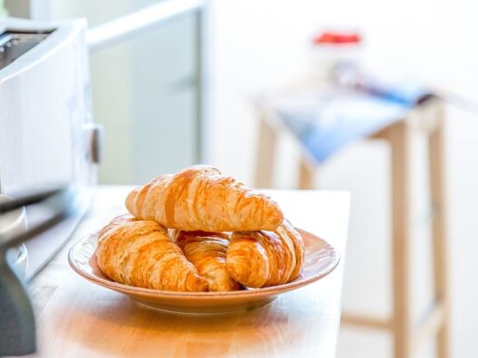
If the stack of croissants and the toaster lever were placed side by side, the bigger would be the stack of croissants.
Of the stack of croissants and the toaster lever, the more remote from the camera is the toaster lever.
